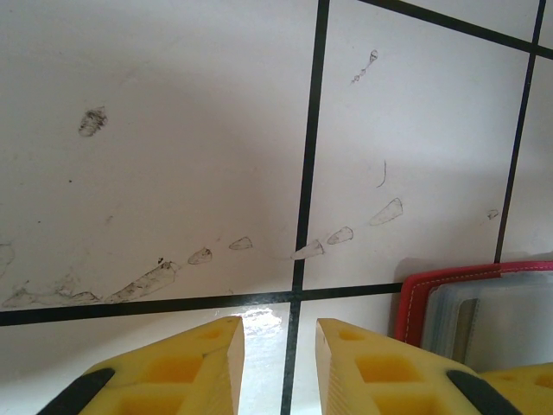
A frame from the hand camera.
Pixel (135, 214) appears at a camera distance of nine centimetres.
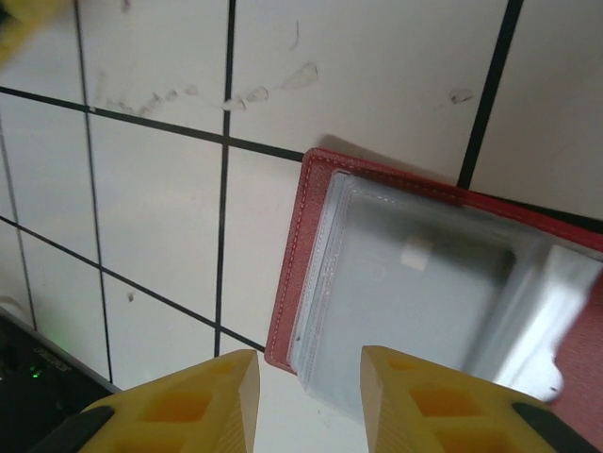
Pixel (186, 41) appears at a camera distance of sixteen centimetres.
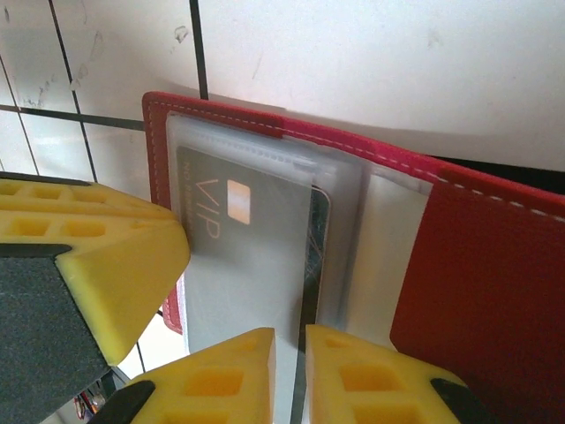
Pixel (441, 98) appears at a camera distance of seven centimetres.
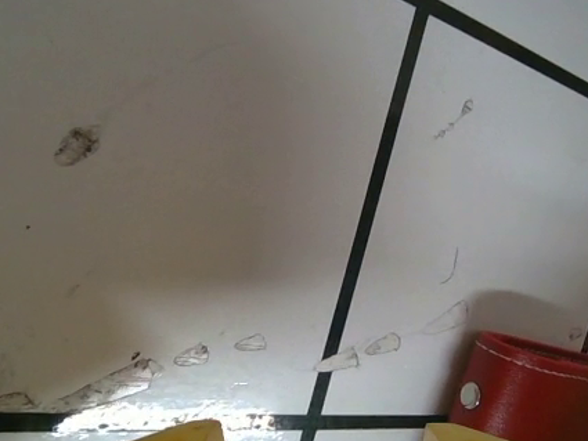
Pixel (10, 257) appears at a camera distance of nine centimetres.
